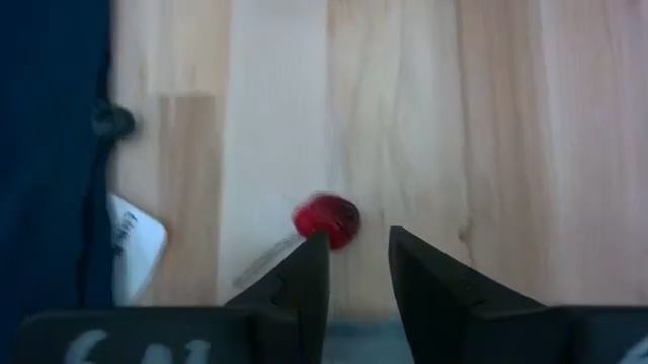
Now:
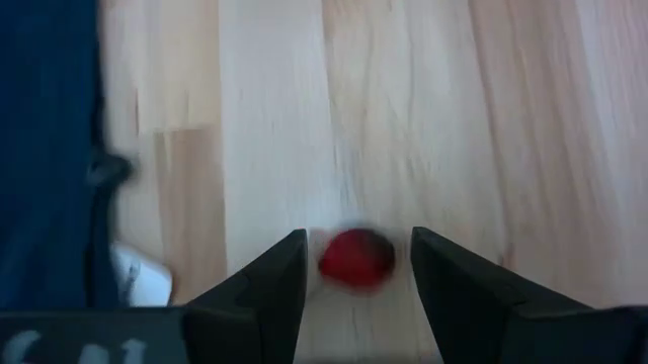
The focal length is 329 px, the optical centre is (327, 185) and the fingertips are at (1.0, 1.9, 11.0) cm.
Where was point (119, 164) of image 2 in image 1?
[125, 119]
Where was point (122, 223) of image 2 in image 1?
[117, 177]
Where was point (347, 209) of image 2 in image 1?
[333, 181]
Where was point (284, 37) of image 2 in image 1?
[291, 28]
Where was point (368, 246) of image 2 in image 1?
[341, 209]
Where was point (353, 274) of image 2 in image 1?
[327, 232]
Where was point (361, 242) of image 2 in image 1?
[336, 206]
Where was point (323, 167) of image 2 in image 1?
[315, 143]
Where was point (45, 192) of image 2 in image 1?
[46, 138]
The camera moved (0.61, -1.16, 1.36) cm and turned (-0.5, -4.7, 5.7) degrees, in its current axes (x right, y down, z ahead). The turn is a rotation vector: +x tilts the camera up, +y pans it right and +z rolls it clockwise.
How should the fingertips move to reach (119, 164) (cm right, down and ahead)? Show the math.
In image 1: (125, 119)
Lens distortion: small
With the camera's turn undone = (125, 119) rotated by (0.5, 4.7, -5.7) degrees = (155, 137)
Parallax in x = 155 − 119 = 36 px
Pixels from centre = 155 − 327 = -172 px
Depth = (focal length × move right − pixels from centre × move ahead) / parallax = (329 × 0.61 − (-172) × 1.36) / 36 = (200.69 − (-233.92)) / 36 = 434.61 / 36 = 12.1 cm
Right of the camera = (x − centre x) × depth / focal length = (119 − 327) × 12.1 / 329 = -7.6 cm
Down from the camera = (y − centre y) × depth / focal length = (164 − 185) × 12.1 / 329 = -0.8 cm
From the fingertips = (right, down, depth) − fingertips = (-7.6, -0.8, 12.1) − (1.0, 1.9, 11.0) = (-8.6, -2.7, 1.1) cm
Would closing now pinch that exact spot? no
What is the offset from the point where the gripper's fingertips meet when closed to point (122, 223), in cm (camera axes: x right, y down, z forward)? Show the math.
In image 1: (117, 177)
Lens distortion: small
With the camera's turn undone = (117, 177) rotated by (0.5, 4.7, -5.7) degrees = (153, 193)
Parallax in x = 153 − 122 = 31 px
Pixels from centre = 153 − 327 = -174 px
Depth = (focal length × move right − pixels from centre × move ahead) / parallax = (329 × 0.61 − (-174) × 1.36) / 31 = (200.69 − (-236.64)) / 31 = 437.33 / 31 = 14.1 cm
Right of the camera = (x − centre x) × depth / focal length = (122 − 327) × 14.1 / 329 = -8.8 cm
Down from the camera = (y − centre y) × depth / focal length = (223 − 185) × 14.1 / 329 = 1.6 cm
From the fingertips = (right, down, depth) − fingertips = (-8.8, 1.6, 14.1) − (1.0, 1.9, 11.0) = (-9.8, -0.3, 3.1) cm
Would closing now pinch that exact spot? no
